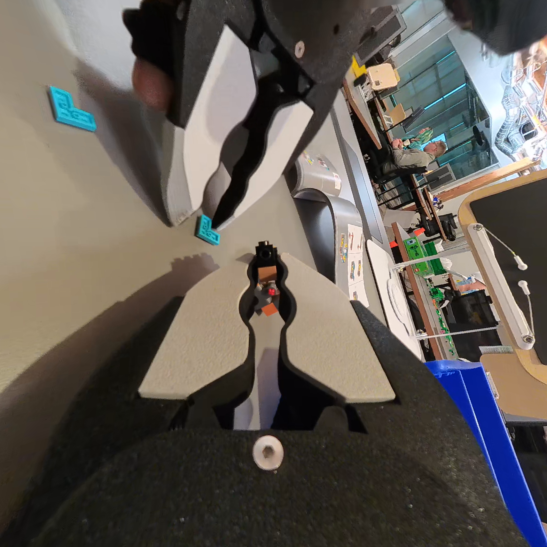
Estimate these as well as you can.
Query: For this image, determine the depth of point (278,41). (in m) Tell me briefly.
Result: The camera sees point (278,41) at a depth of 0.11 m.
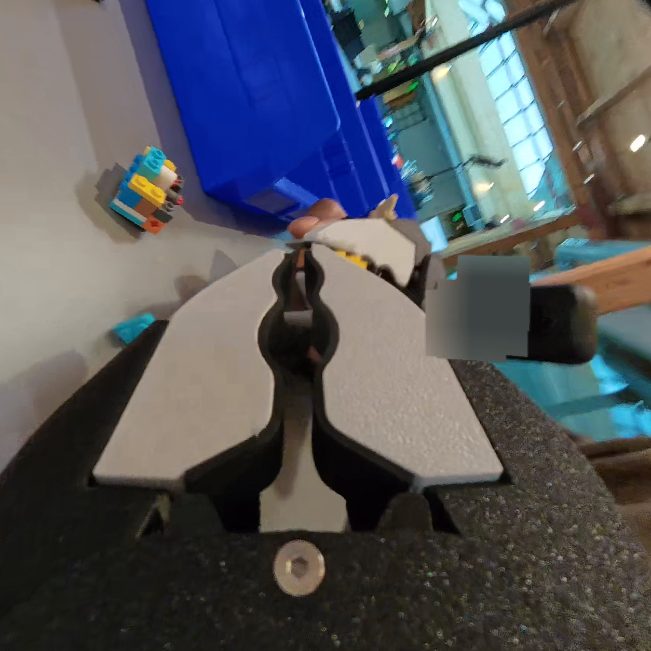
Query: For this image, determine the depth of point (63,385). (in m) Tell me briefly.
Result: The camera sees point (63,385) at a depth of 0.14 m.
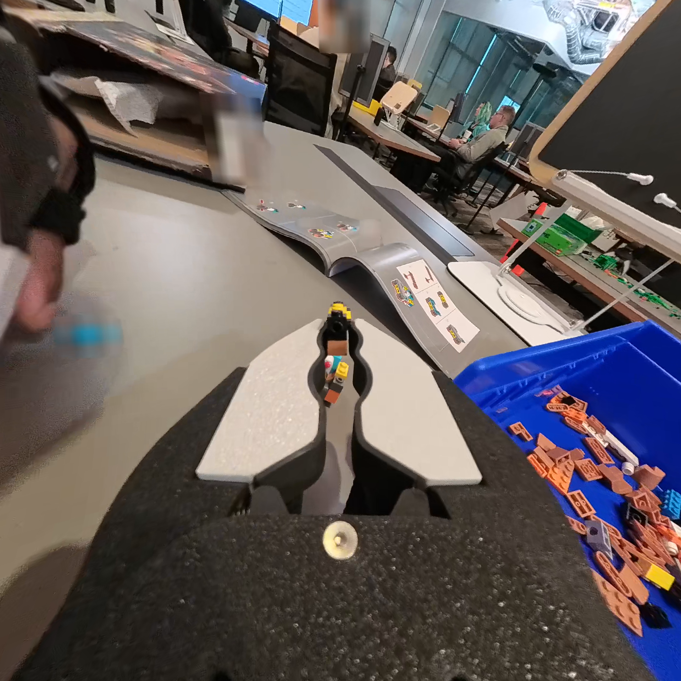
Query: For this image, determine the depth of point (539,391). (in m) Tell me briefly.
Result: The camera sees point (539,391) at a depth of 0.22 m.
